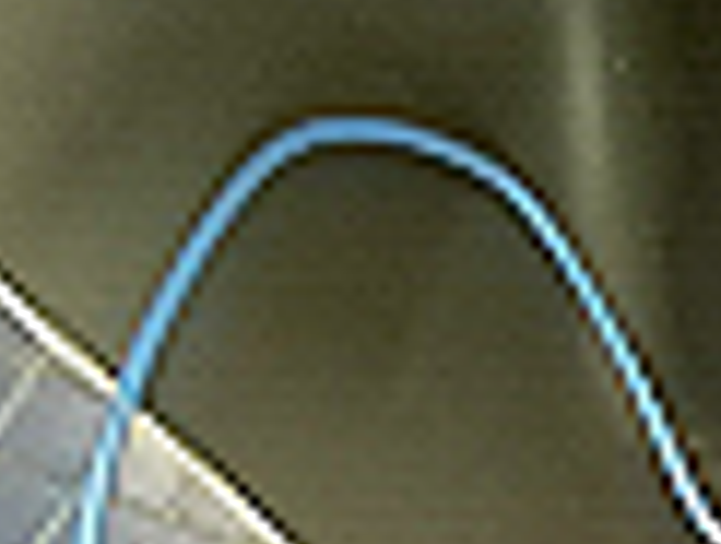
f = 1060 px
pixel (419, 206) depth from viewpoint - 224 millimeters
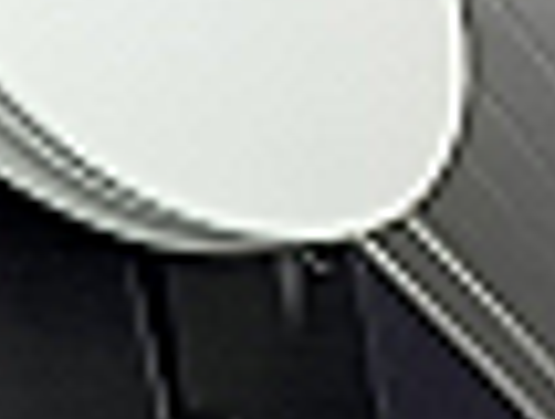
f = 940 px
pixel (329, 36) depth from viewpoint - 659 millimeters
